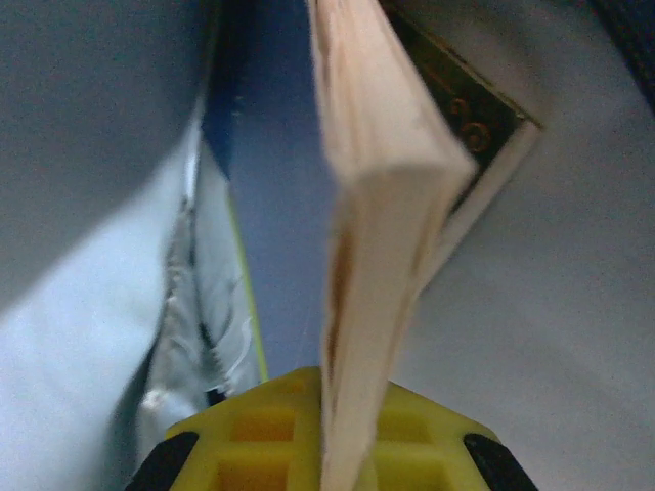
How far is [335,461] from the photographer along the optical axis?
0.059 m

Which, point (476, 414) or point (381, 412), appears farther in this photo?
point (476, 414)

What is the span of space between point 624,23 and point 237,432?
110 mm

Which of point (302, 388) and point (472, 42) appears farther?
point (472, 42)

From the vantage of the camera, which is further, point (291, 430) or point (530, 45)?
point (530, 45)

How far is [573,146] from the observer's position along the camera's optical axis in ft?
0.323

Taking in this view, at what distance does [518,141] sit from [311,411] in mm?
85

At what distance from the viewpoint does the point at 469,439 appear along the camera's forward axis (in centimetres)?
6.2

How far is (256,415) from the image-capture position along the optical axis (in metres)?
0.071

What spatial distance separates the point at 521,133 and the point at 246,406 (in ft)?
0.307

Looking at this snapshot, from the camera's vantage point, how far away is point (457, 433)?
0.209 ft

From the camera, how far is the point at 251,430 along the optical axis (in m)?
0.072

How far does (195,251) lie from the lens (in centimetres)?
25.8

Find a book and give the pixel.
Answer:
(384, 194)

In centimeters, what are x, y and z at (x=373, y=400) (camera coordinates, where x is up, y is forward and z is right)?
(-2.8, 7.3, 0.9)

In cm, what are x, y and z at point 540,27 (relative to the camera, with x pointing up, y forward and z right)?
(5.3, 9.7, 5.3)

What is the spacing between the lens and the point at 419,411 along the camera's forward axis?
7.1cm

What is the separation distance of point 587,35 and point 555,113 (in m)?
0.017
